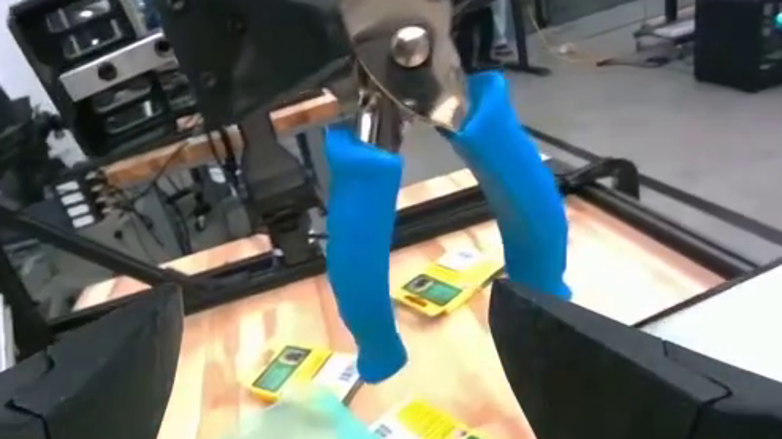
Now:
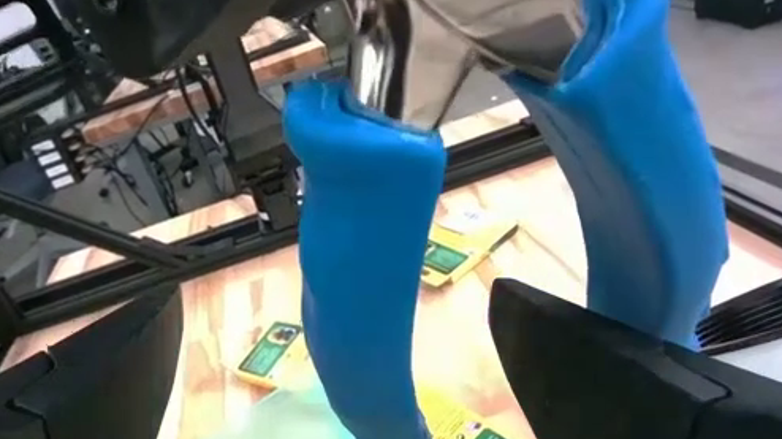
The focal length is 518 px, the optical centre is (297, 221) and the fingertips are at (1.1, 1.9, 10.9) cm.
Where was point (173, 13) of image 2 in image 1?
[252, 87]
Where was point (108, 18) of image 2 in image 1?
[208, 90]
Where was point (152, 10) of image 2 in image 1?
[236, 85]
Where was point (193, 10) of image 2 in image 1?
[269, 86]
